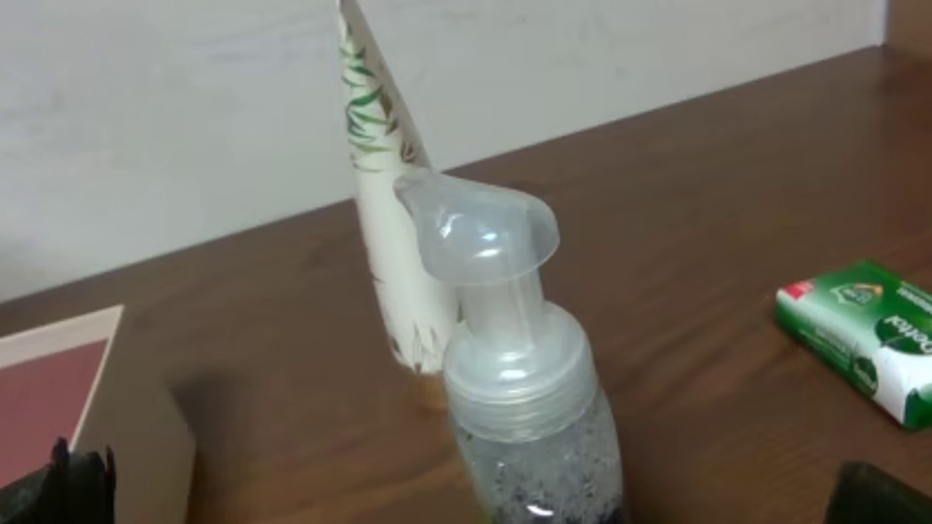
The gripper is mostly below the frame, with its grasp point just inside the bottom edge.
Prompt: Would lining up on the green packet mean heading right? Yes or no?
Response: Yes.

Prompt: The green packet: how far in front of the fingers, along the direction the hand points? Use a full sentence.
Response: Ignoring sideways offset, the green packet is ahead of the fingertips along the approach axis by 182mm.

